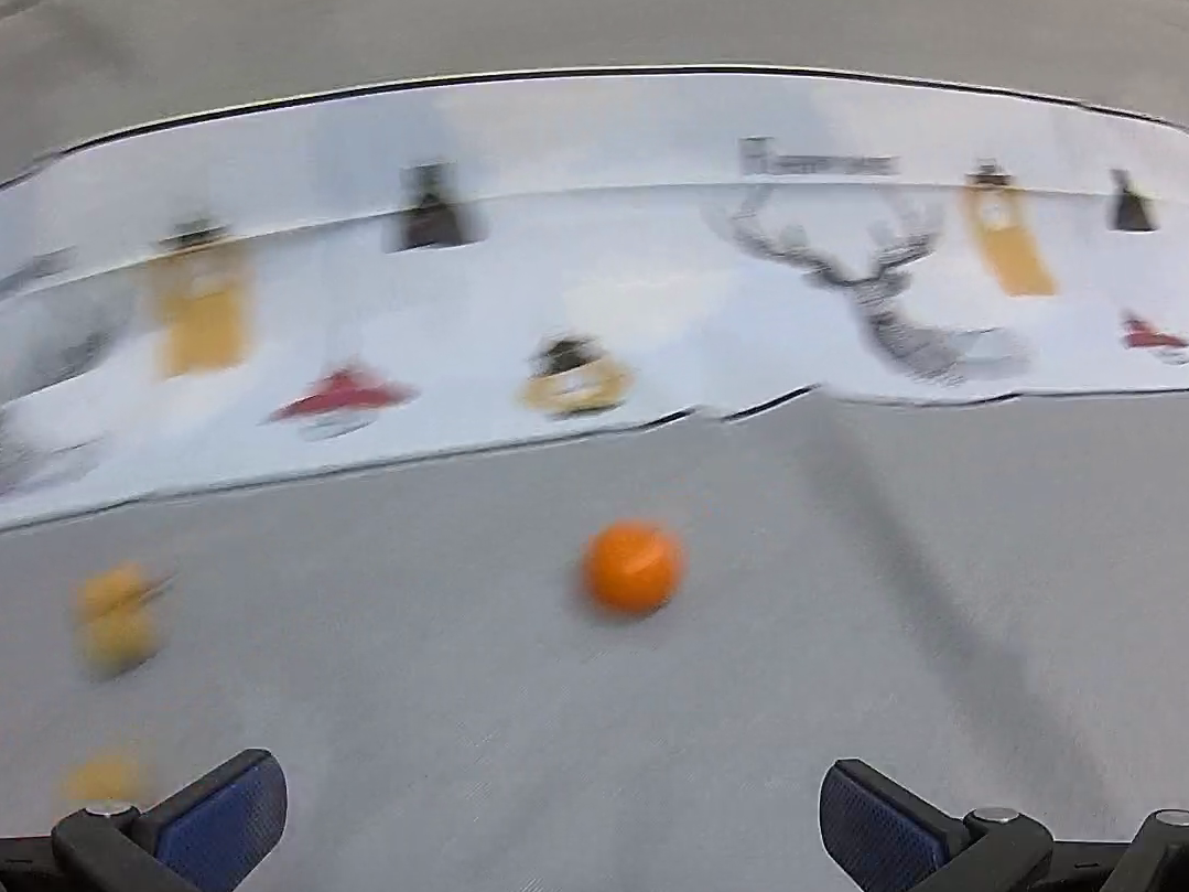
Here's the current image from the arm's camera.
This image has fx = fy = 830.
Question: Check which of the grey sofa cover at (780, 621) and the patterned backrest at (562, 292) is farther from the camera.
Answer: The patterned backrest

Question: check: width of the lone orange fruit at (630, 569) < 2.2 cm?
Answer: No

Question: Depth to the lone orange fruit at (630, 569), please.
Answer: 0.329 m

